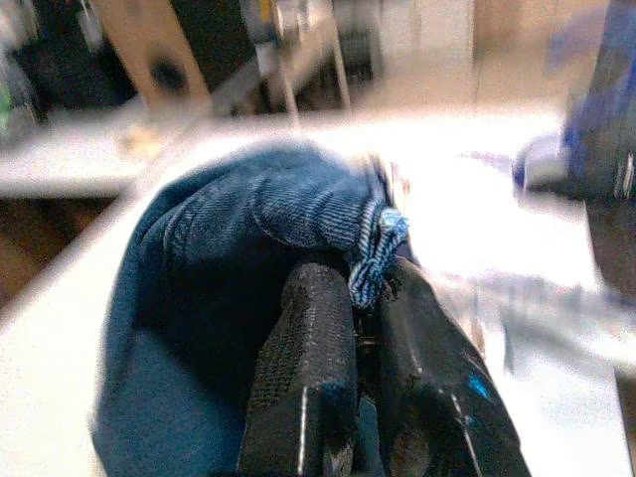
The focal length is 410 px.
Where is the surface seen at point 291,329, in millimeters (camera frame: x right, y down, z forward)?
(-5, 14, 66)

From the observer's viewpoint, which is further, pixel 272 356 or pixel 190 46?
pixel 190 46

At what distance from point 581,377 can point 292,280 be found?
345 millimetres

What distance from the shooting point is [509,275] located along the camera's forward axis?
395mm

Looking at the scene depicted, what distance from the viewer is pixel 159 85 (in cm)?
97.6

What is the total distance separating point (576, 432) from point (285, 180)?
12.64 inches

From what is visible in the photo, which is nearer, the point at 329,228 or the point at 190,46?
the point at 329,228

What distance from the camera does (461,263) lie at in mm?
412

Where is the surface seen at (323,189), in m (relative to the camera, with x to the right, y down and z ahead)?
(0.001, -0.013, 0.094)

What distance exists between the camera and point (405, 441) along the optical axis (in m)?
0.061

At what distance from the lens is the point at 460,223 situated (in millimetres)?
442

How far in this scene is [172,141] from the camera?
0.841m

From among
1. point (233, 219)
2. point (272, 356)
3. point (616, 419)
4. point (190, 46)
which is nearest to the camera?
point (272, 356)

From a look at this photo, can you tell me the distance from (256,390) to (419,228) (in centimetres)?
40.4

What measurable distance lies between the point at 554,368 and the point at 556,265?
0.121 meters

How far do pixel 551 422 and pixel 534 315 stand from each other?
90mm

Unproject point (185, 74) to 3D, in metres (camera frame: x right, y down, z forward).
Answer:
(-0.316, -0.394, 0.923)

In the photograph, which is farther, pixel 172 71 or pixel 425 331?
pixel 172 71

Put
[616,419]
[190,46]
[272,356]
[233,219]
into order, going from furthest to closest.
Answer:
[190,46] > [616,419] > [233,219] > [272,356]

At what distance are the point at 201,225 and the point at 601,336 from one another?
353 millimetres

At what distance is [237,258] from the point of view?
10.6cm

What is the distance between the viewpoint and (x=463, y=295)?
1.270 ft

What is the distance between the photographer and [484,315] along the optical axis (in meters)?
0.370
